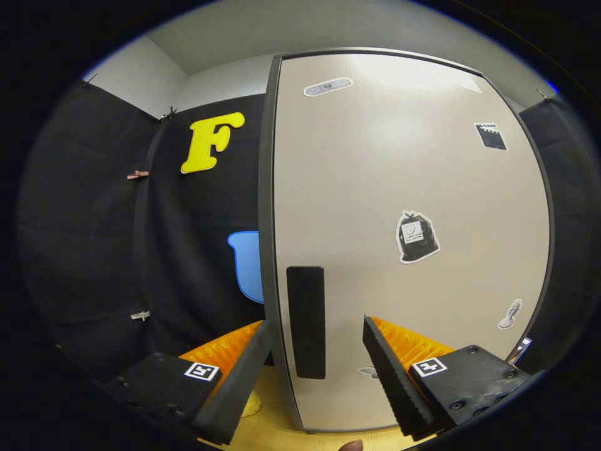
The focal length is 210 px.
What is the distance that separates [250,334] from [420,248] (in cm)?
15.9

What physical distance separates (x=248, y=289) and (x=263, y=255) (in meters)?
0.460

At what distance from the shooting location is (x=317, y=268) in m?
0.163

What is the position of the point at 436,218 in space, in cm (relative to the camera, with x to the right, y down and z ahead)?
(12.1, -0.8, 15.1)

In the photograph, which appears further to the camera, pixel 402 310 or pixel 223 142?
pixel 223 142

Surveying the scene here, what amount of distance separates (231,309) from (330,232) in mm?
641

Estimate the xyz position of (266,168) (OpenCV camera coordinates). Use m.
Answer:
(-0.032, -0.059, 0.175)

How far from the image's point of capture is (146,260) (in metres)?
0.616

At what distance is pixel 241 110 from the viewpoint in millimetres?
686

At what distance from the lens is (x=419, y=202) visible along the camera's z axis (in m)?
0.154

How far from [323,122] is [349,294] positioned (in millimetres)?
184

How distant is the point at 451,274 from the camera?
0.144m

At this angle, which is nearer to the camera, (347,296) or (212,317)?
(347,296)

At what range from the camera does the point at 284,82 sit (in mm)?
188

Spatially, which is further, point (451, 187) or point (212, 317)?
point (212, 317)

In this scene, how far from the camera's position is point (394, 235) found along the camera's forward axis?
0.511ft

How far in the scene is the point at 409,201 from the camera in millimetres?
156

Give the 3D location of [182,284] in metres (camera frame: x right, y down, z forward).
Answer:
(-0.459, 0.254, 0.647)

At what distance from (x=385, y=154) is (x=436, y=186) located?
60 mm

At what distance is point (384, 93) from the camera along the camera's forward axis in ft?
0.549

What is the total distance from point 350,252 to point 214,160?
69.7 cm
